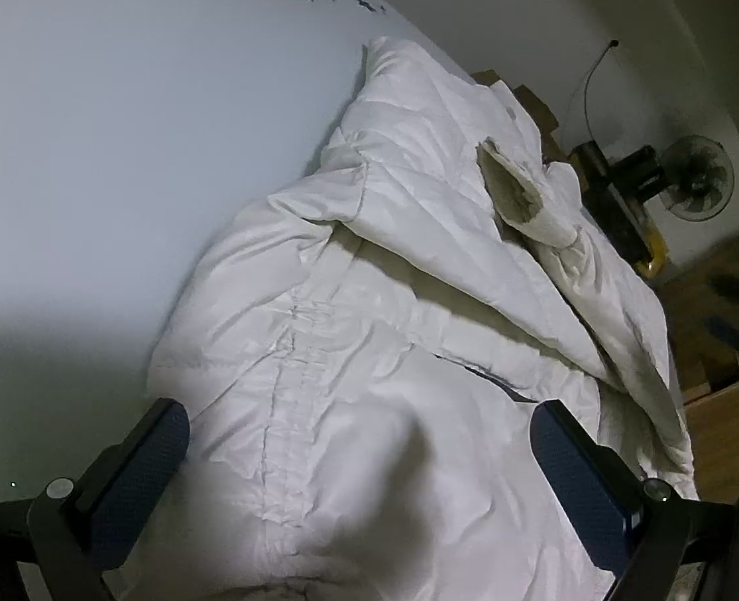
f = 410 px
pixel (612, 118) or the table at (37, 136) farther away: pixel (612, 118)
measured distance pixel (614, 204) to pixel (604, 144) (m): 0.5
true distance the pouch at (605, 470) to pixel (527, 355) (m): not in frame
